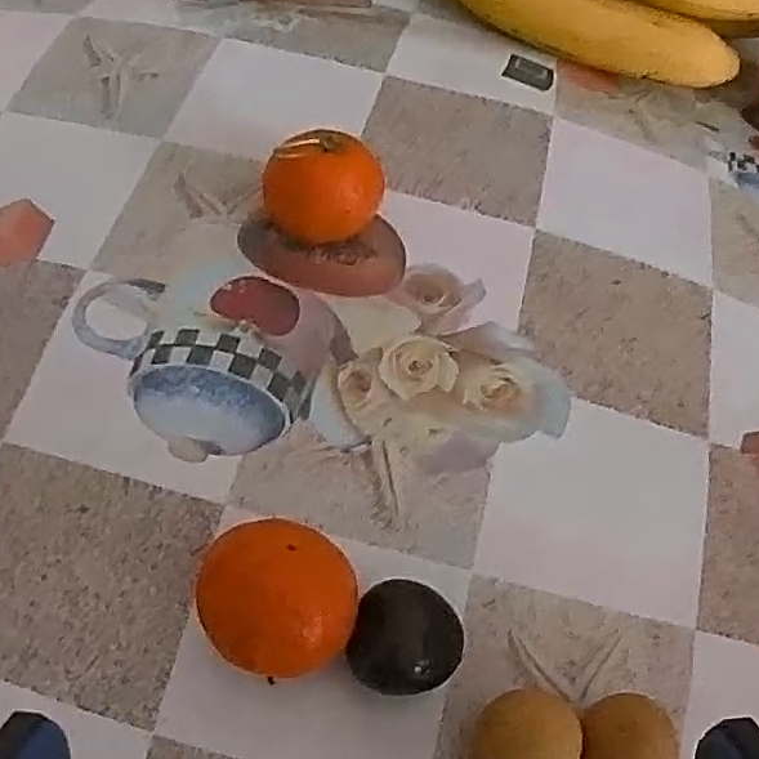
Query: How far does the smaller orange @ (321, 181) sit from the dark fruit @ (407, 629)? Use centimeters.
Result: 13.1 cm.
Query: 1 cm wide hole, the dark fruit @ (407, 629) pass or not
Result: Nope.
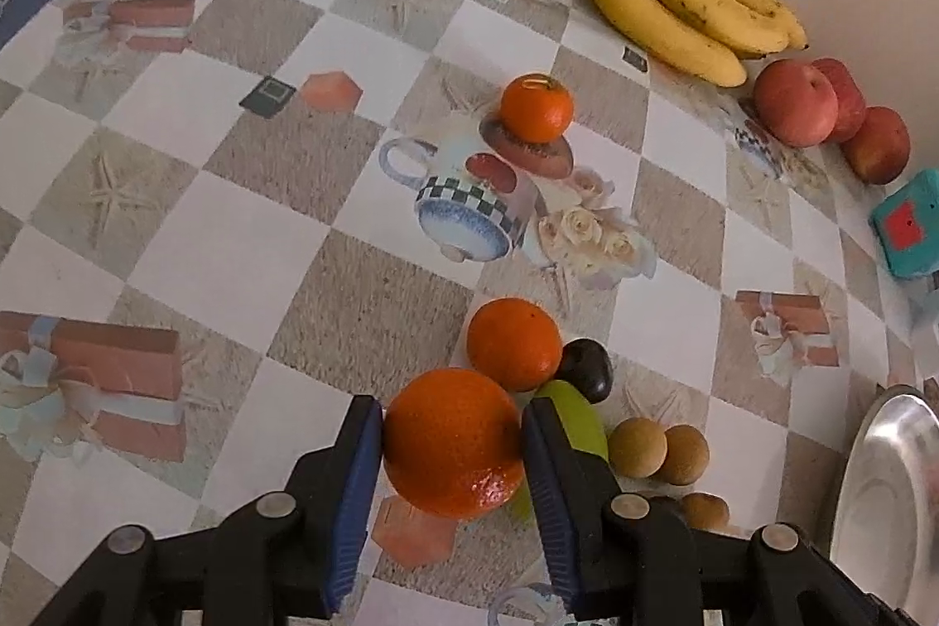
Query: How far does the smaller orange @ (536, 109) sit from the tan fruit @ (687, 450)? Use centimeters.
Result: 17.4 cm.
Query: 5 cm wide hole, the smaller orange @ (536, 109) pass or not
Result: Yep.
